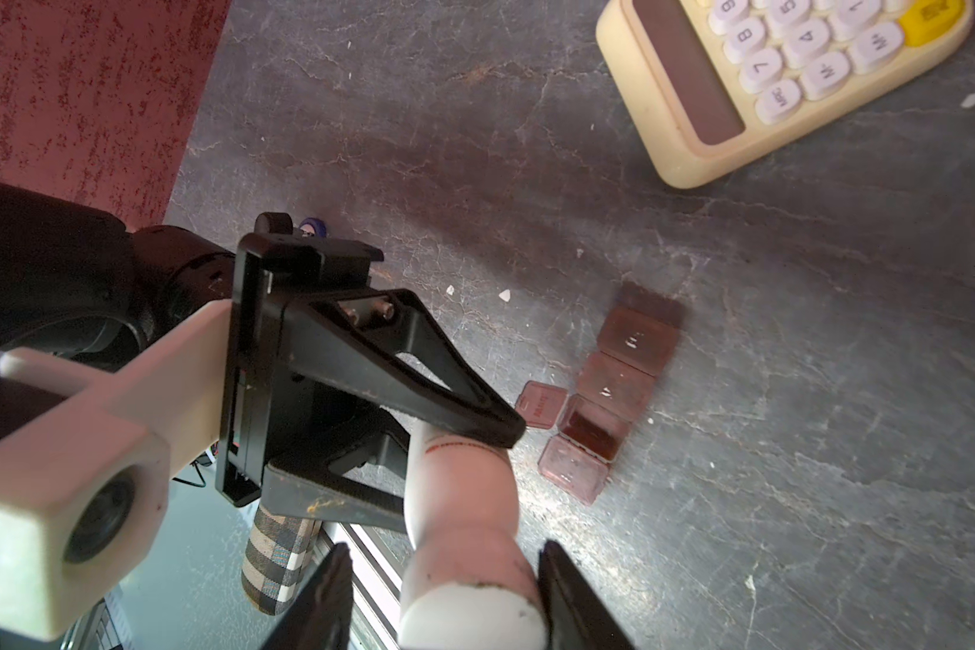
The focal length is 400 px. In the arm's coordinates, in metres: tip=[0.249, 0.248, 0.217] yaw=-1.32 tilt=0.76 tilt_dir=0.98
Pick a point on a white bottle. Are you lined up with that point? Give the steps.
White bottle: at (473, 623)
Spot straight below the gripper: (433, 569)
Offset right in the image ≈ 0.015 m
Offset up in the image ≈ -0.004 m
Image right, in the arm's axes = (cos(yaw), sin(yaw)) = (cos(-1.32), sin(-1.32)) = (0.248, -0.969)
Image up, in the arm's axes = (-sin(yaw), cos(yaw)) = (0.969, 0.248)
Move = offset right × image right + offset up × image up = 0.015 × (0.248, -0.969) + (-0.004) × (0.969, 0.248) = (0.000, -0.016) m
Goal = tip + move = (0.249, 0.248) + (0.000, -0.016) = (0.249, 0.232) m
Distance to move = √(0.000² + (-0.016)²) = 0.016 m
Lined up (within 0.02 m)? 0.016 < 0.02, so yes
